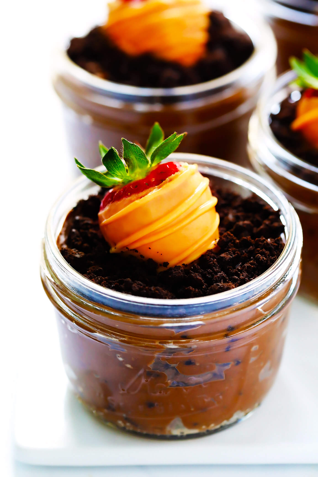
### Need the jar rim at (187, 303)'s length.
approximately 7.0 cm

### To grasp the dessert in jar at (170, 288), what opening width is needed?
approximately 6.9 cm

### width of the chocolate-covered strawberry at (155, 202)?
approximately 3.2 cm

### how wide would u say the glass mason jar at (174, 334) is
approximately 7.7 cm

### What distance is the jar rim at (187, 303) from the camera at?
approximately 22.2 cm

